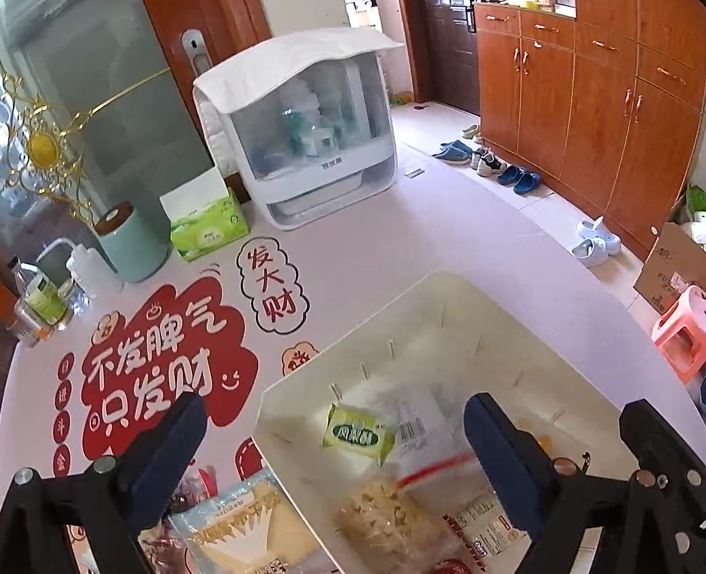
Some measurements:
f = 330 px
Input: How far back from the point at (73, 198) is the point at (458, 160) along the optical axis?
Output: 1.496 m
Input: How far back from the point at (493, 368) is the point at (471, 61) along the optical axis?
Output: 1.828 m
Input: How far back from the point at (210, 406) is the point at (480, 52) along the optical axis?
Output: 1.178 m
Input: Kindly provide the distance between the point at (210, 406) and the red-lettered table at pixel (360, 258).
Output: 0.288 m
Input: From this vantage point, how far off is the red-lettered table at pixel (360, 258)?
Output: 0.478 m
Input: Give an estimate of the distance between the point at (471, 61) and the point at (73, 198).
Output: 2.860 m
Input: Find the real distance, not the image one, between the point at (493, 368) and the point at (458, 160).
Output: 1.950 m
